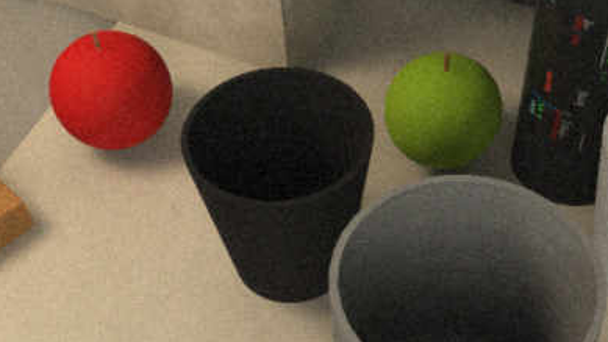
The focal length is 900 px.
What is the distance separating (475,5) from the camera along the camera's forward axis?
0.561 m

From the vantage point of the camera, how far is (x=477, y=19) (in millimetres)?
552

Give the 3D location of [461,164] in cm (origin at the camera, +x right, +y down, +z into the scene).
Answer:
(8.0, -0.3, 45.6)

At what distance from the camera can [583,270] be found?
30.6 cm

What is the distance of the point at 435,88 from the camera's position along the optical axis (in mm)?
436

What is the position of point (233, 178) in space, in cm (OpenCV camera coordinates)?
(-3.3, 0.4, 42.5)

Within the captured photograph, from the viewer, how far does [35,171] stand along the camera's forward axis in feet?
1.609

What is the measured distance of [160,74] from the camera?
472 mm

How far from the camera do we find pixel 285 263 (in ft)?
1.276

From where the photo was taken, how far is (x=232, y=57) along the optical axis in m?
0.541

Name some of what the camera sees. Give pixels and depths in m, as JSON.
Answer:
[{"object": "cup", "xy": [280, 160], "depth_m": 0.434}]
